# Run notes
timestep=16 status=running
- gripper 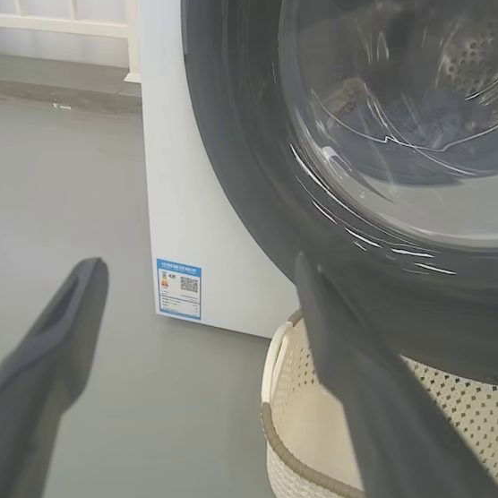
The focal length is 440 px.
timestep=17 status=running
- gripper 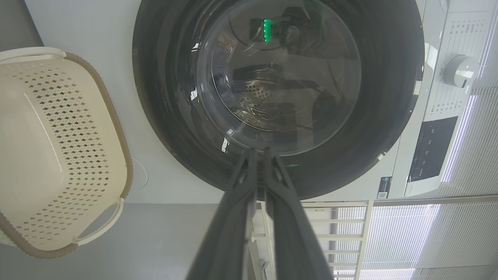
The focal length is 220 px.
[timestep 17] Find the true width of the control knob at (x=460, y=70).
56 mm
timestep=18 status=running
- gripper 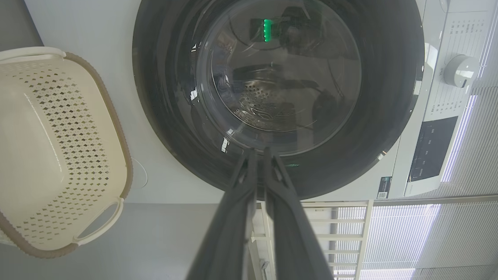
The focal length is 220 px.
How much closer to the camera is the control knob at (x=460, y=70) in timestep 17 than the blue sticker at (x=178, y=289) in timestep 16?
249 mm
